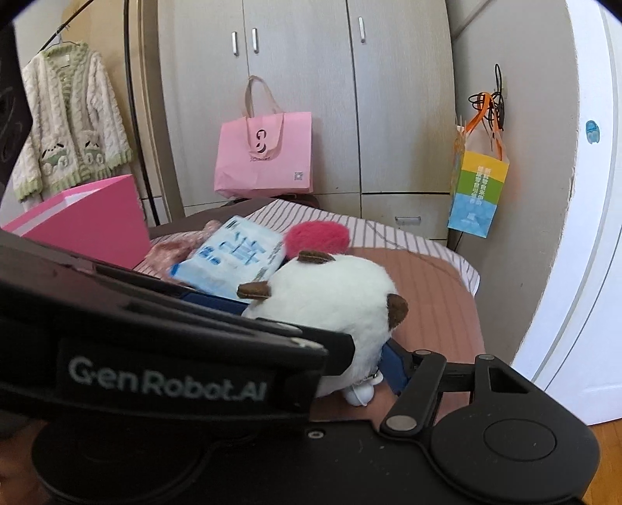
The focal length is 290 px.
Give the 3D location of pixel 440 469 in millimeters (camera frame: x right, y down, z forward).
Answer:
(23, 36, 41)

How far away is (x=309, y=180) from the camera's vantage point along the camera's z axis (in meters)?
0.822

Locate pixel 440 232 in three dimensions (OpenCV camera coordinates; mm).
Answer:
(489, -164, 1053)

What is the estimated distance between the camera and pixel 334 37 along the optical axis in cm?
71.4

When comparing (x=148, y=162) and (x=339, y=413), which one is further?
(x=148, y=162)

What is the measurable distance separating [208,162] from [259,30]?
20.97 inches

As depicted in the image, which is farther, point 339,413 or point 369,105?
point 369,105

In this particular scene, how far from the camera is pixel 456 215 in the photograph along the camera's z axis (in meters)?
0.604

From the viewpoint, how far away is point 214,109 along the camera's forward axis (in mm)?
867

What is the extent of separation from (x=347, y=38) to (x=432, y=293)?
36.03 inches

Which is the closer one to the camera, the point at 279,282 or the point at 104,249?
the point at 279,282

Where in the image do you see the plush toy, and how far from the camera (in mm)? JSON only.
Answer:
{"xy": [330, 295], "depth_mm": 118}

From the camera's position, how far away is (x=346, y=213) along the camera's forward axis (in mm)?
1049

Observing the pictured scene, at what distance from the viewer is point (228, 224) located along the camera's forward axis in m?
0.298

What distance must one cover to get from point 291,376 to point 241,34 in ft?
3.595

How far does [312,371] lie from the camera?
0.066 metres

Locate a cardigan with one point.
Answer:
(70, 120)

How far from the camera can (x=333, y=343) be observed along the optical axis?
4.16 inches

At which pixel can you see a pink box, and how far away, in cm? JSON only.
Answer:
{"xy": [89, 221], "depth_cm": 23.7}

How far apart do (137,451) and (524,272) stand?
63.5 centimetres
